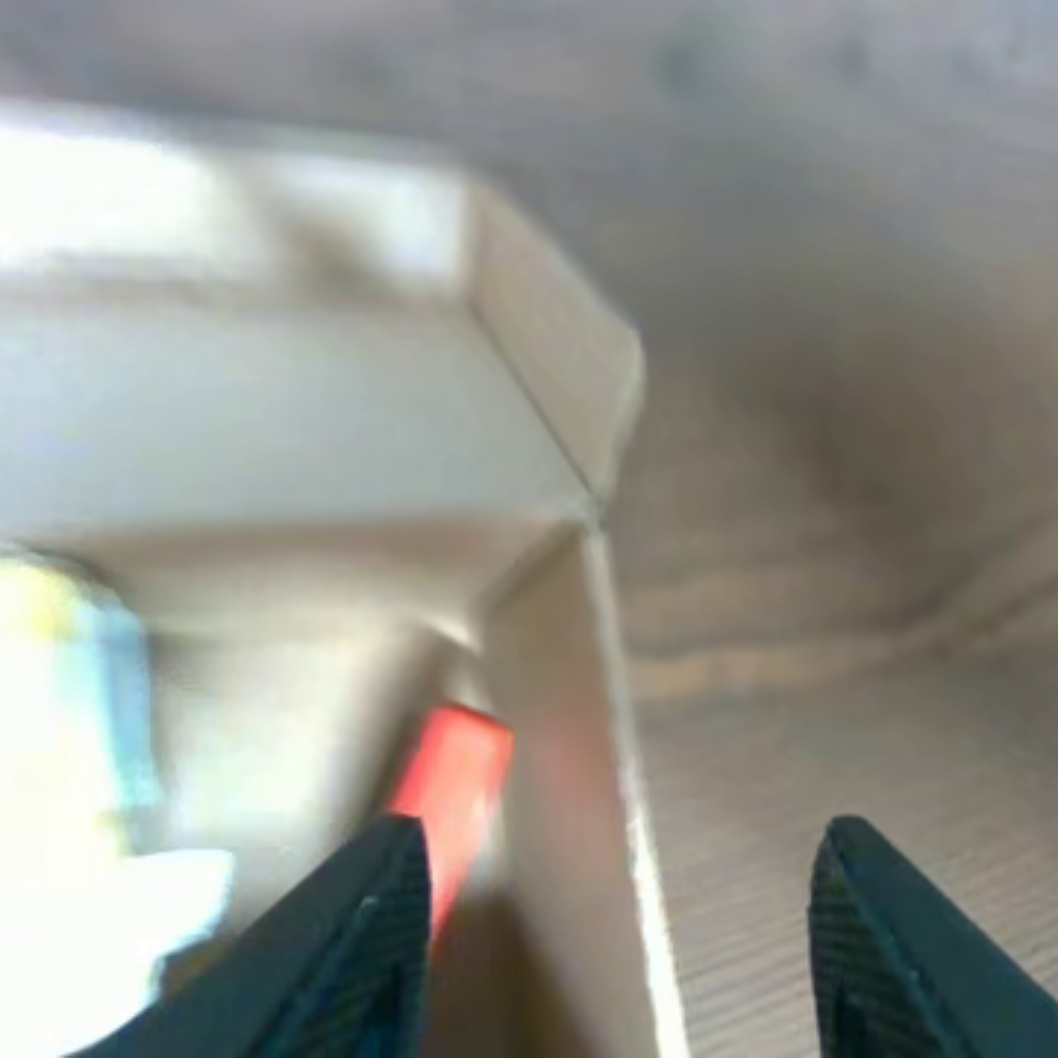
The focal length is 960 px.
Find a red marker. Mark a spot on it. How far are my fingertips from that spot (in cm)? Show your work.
Where the fingertips would meet: pixel (607, 869), depth ≈ 9.5 cm
Red marker: pixel (462, 759), depth ≈ 23.6 cm
Forward = object depth − fingertip depth = 23.6 − 9.5 = 14.1 cm
Right of the fingertips ≈ -3.7 cm
Down from the fingertips ≈ 2.3 cm
Distance = √(forward² + right² + down²) = √(14.1² + (-3.7)² + 2.3²) = 14.8 cm
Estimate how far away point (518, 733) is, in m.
0.257
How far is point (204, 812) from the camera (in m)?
0.254
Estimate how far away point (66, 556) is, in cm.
19.0
